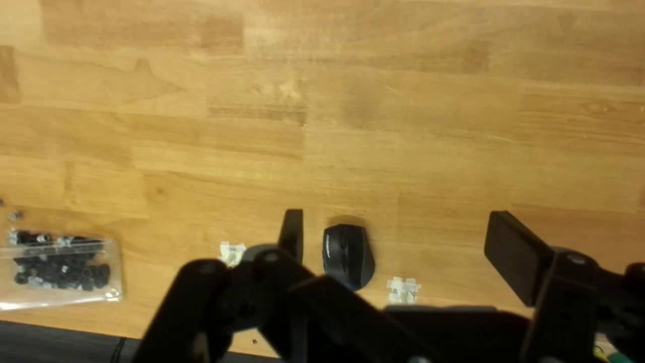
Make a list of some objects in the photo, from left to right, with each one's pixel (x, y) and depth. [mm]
1. small black plastic part: [20, 279]; 586 mm
2. clear plastic container: [37, 269]; 578 mm
3. small black plastic part: [74, 280]; 580 mm
4. small black plastic part: [103, 270]; 577 mm
5. white tape piece: [231, 255]; 552 mm
6. black computer mouse: [348, 256]; 497 mm
7. white tape piece: [401, 292]; 535 mm

